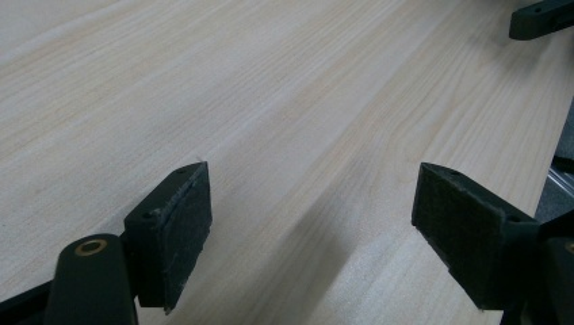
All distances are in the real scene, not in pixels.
**Question:** how far apart the spot at pixel 144,184 and the spot at pixel 371,225
Tell me briefly.
**Answer:** I get 3.7 inches.

**Question:** For my depth test, please say which of the spot at pixel 234,33 and the spot at pixel 65,168 is the farther object. Tell me briefly.
**Answer:** My answer is the spot at pixel 234,33.

**Question:** What is the distance between the camera and the spot at pixel 202,34? Tell me briefly.
**Answer:** Roughly 5.8 inches from the viewpoint.

**Question:** Please report the distance between the lens and the spot at pixel 371,225. Tell me briefly.
**Answer:** Around 5.1 inches.

**Question:** From the camera, how far is the spot at pixel 270,34? Tell me briefly.
**Answer:** Roughly 6.3 inches.

